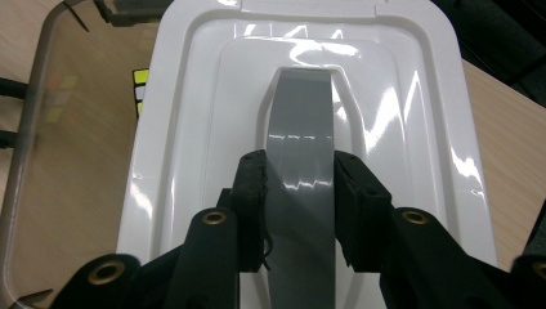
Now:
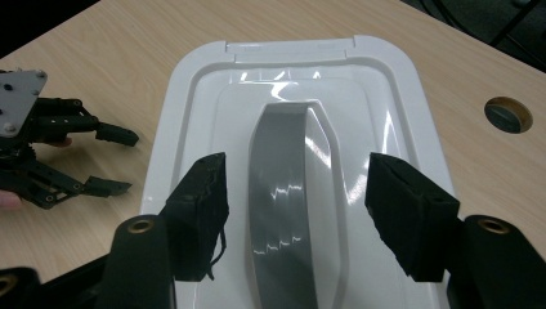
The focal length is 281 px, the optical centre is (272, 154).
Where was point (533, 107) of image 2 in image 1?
hidden
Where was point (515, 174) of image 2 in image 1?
hidden
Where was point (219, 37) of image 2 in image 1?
out of view
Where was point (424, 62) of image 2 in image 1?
hidden
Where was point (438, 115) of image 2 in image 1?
hidden
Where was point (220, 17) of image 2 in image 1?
out of view
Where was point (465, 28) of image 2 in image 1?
out of view
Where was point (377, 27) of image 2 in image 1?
out of view
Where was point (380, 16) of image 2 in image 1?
out of view
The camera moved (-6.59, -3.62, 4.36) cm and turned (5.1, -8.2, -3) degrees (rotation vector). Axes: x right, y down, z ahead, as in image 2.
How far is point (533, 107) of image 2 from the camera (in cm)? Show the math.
In image 1: hidden, so can't triangulate
Estimated depth ≈ 31.9 cm
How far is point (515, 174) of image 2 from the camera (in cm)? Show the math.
In image 1: hidden, so can't triangulate
Estimated depth ≈ 28.7 cm
